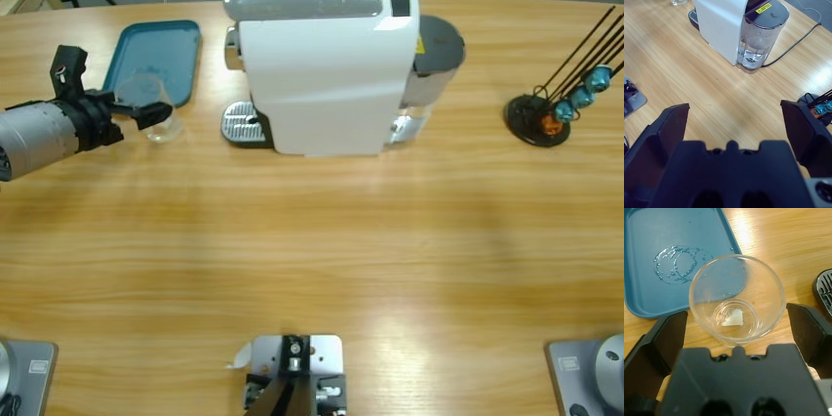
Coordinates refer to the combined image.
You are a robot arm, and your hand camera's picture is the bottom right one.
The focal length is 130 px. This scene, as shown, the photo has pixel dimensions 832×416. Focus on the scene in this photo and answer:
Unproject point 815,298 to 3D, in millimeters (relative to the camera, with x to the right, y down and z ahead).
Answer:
(118, -18, 168)

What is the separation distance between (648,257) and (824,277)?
256mm

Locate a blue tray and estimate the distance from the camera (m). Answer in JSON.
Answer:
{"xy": [642, 264], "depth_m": 0.204}

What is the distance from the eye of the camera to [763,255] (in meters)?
0.212

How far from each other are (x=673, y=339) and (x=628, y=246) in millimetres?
209

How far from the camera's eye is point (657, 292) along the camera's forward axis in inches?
7.41

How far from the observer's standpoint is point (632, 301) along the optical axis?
0.593 ft

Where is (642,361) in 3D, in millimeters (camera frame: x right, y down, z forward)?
(-46, 26, 70)

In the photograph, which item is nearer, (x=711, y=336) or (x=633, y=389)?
(x=633, y=389)

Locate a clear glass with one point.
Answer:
[736, 299]

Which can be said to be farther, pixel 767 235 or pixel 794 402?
pixel 767 235

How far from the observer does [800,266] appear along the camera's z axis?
20.5 cm

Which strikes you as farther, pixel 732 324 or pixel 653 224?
pixel 653 224

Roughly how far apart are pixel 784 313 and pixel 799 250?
4.67 inches

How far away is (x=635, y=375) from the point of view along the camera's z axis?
0.064 metres

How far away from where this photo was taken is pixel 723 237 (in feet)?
0.725

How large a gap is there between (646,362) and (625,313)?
0.142m

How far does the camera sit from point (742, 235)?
22.7 centimetres

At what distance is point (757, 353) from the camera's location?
0.522ft
